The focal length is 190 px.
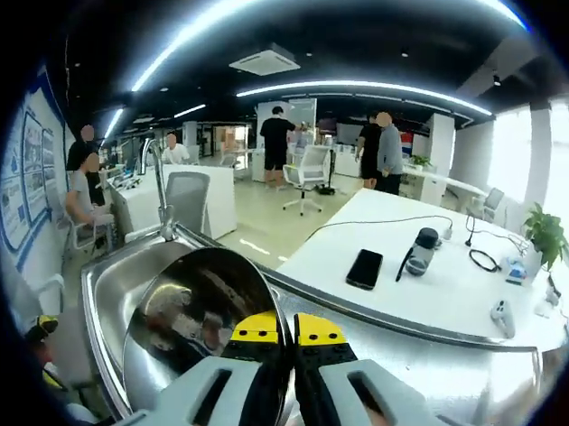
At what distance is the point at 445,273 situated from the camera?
1.366ft

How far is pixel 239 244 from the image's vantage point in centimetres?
202.1

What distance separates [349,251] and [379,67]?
380.2 cm

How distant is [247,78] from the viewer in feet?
11.205

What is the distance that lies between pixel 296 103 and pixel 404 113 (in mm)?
3235

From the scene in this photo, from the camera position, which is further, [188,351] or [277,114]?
[277,114]

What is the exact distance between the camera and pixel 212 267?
16.7 centimetres

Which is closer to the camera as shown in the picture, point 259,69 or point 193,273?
point 193,273

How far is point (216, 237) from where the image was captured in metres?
2.003

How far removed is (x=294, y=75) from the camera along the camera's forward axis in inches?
132.65

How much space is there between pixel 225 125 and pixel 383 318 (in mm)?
5827

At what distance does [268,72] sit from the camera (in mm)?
3021

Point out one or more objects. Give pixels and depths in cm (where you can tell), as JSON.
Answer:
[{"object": "phone", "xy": [364, 268], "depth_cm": 46.7}, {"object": "bowl", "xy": [203, 327], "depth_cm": 15.8}, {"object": "white table", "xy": [445, 286], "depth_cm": 36.4}, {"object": "sink", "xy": [116, 286]}]

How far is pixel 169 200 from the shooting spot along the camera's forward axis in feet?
3.301

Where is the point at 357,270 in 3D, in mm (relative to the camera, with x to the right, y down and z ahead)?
(191, 150, 461)

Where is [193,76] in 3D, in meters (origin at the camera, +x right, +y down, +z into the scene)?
(-1.910, -2.850, 2.877)

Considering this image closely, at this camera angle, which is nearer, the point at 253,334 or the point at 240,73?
the point at 253,334

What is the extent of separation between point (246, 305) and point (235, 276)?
0.027 meters
